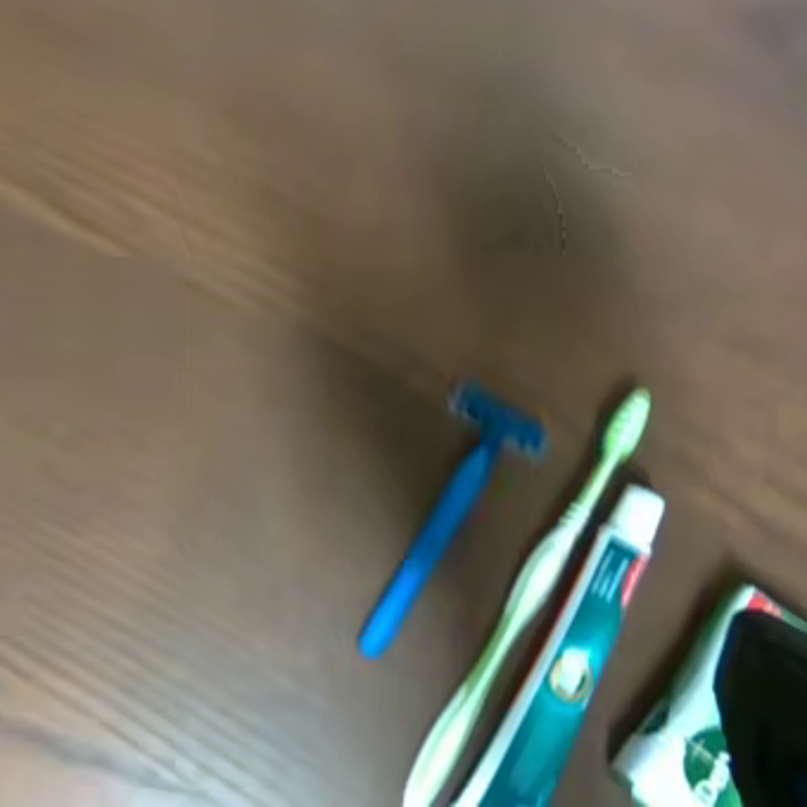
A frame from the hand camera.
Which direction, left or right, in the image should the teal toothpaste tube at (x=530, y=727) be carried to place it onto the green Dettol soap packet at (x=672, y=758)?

right

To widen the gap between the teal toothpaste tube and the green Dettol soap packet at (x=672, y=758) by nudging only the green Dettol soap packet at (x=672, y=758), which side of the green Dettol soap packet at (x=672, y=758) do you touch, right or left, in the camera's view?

left

